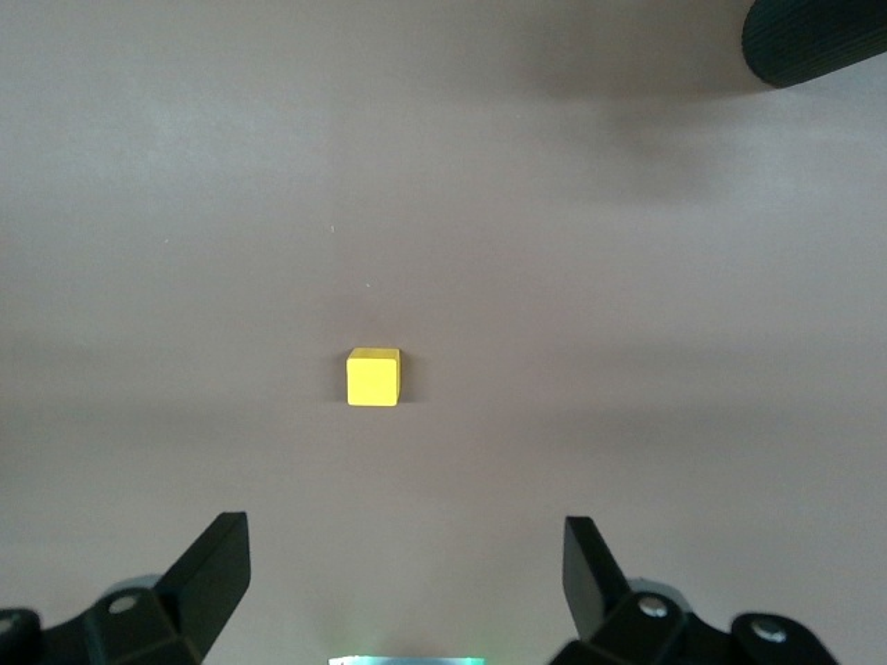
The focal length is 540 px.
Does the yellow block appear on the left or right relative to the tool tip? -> Left.
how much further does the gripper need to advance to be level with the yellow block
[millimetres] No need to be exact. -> Approx. 373mm.
